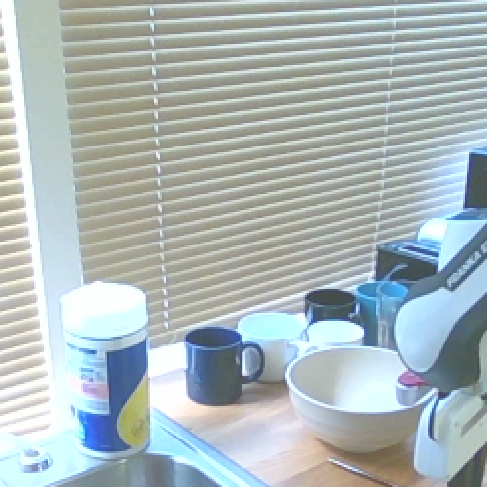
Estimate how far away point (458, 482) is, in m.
0.842
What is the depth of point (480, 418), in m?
0.801
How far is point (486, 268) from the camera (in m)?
0.581
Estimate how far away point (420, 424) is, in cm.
76.4
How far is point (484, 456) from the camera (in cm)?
85.0
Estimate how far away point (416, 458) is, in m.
0.774
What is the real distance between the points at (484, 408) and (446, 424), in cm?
8.7
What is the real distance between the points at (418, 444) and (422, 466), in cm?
2.3
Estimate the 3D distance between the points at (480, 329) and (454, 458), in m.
0.207
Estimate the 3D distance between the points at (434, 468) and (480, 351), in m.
0.175
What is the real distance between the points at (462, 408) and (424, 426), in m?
0.040
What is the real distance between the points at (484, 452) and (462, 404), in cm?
11.9
